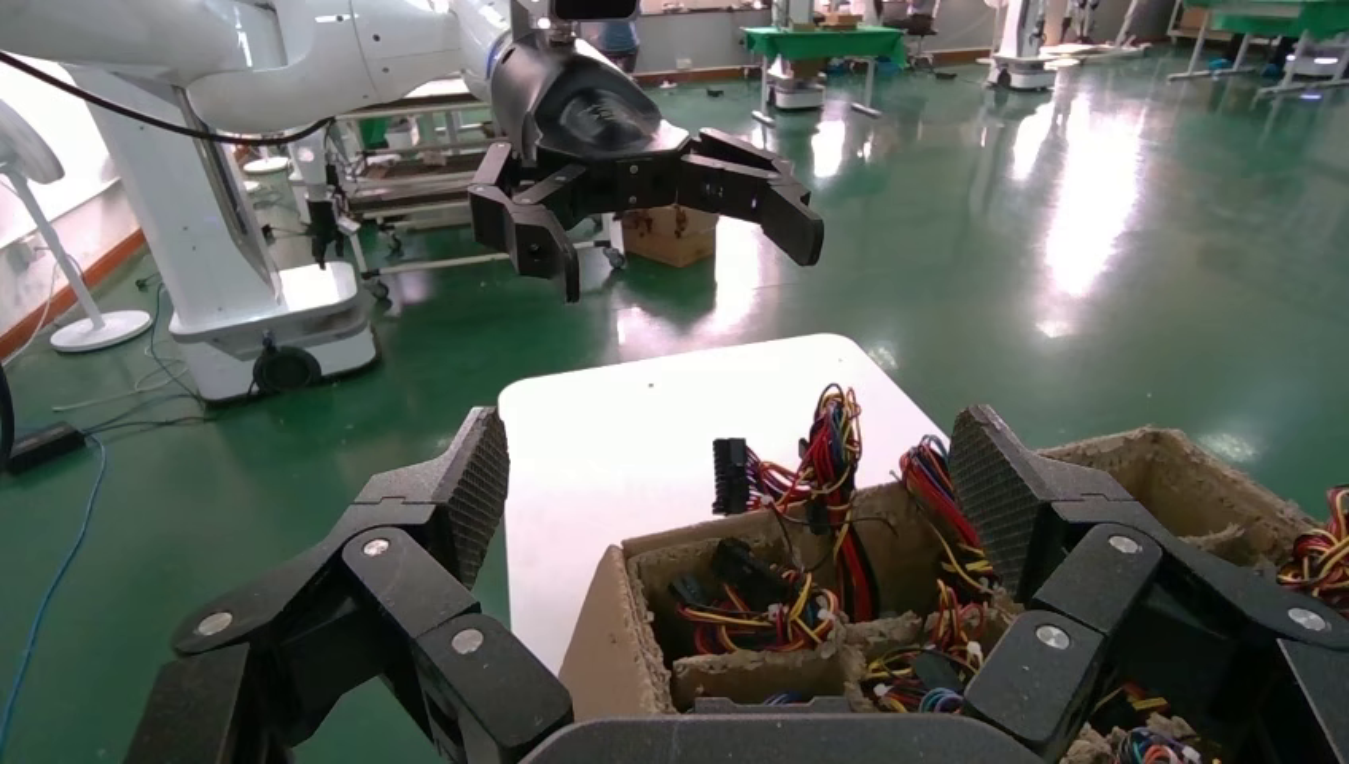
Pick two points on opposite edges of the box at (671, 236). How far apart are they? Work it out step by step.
Physical size ≈ 43.1 cm
Endpoints: (622, 236), (715, 236)
Size in pixels = 715 - 622 = 93 px
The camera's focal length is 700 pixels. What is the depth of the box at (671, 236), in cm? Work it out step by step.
Distance = focal length * physical size / size in pixels = 700 * 43.1 / 93 = 324.4 cm
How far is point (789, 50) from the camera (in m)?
5.483
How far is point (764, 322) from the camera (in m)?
2.645
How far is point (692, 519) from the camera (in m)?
0.781
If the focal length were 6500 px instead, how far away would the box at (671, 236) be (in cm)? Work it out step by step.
Distance = focal length * physical size / size in pixels = 6500 * 43.1 / 93 = 3012.4 cm
